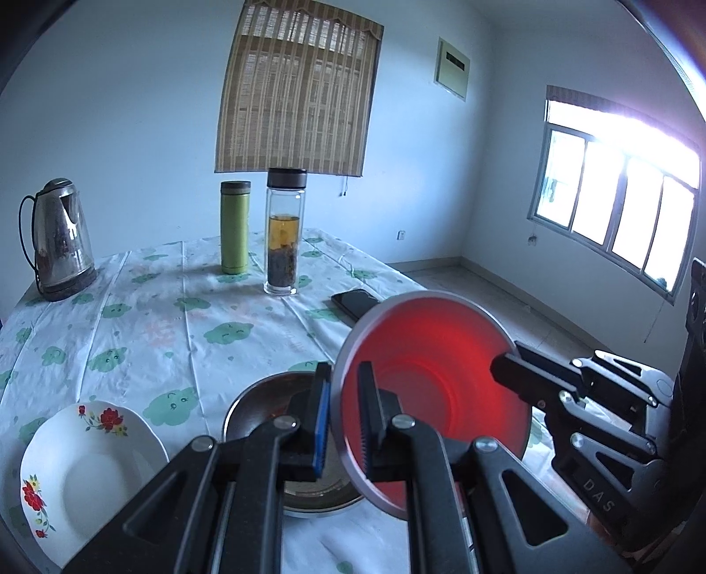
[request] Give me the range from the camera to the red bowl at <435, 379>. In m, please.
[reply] The red bowl at <435, 379> sits about 0.161 m away.
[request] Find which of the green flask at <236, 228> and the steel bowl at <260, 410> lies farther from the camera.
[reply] The green flask, it's more distant.
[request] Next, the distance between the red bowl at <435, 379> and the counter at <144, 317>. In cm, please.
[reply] Best guess: 41.9 cm.
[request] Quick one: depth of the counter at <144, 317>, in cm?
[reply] Around 34.4 cm.
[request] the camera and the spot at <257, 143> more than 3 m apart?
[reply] no
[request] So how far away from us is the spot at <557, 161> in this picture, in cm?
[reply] Its depth is about 204.0 cm.
